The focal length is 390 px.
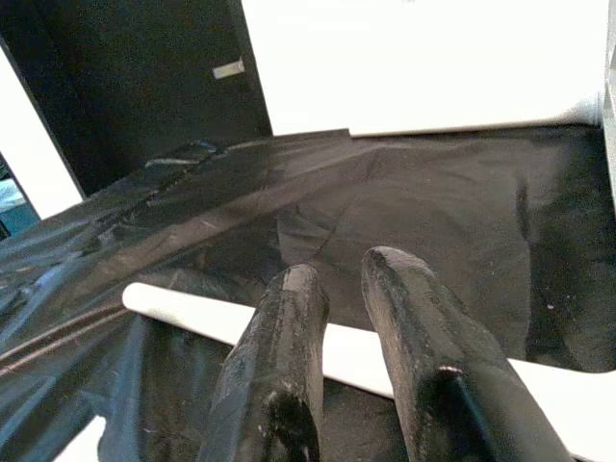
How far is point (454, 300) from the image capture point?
0.071m

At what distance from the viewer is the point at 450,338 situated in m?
0.062

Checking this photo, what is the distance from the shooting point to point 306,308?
75 millimetres

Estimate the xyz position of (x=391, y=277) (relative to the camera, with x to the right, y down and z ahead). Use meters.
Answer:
(0.017, 0.010, 0.078)

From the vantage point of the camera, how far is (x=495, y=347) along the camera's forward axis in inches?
2.45

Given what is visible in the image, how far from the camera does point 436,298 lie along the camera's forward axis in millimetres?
70

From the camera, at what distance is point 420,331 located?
0.064 meters

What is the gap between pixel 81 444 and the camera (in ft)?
0.788

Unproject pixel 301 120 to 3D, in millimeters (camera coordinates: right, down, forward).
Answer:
(-14, -204, 751)

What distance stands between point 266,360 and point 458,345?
1.19 inches

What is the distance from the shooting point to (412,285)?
0.242ft

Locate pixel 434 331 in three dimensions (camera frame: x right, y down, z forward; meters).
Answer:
(0.020, 0.017, 0.063)

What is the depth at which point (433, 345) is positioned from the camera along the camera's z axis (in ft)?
0.200
